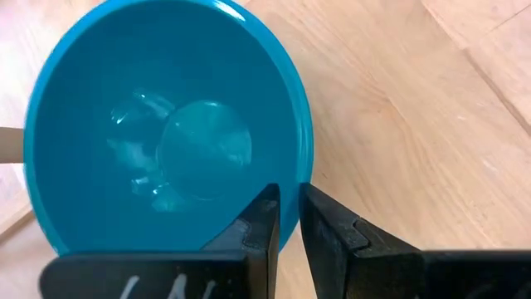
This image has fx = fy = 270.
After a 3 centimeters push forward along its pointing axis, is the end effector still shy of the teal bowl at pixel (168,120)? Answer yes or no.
Yes.

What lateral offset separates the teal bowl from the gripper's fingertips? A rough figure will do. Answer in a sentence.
To be in line with the teal bowl, the fingertips should slide 7 centimeters to the left.

